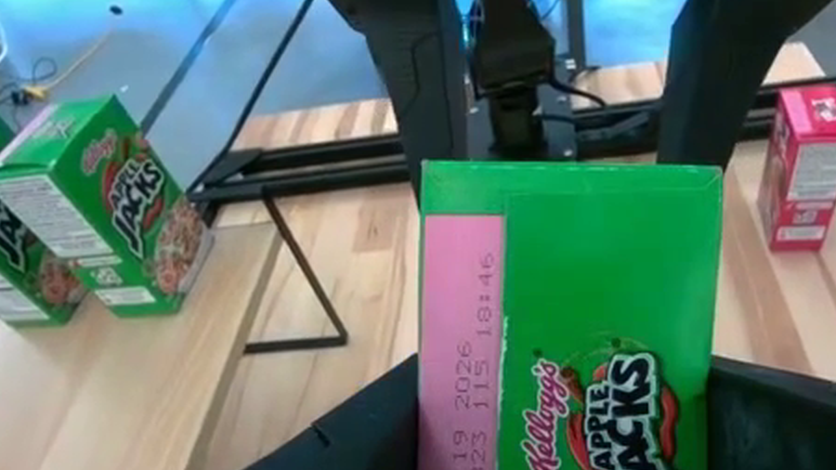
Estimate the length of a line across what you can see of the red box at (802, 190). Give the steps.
True size ≈ 13.8 cm
Endpoints: (790, 249), (824, 86)
Size in the image = √((824 - 790)² + (249 - 86)²) = 167 px
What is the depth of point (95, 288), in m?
0.369
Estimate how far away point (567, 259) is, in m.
0.086
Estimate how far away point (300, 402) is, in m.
0.510
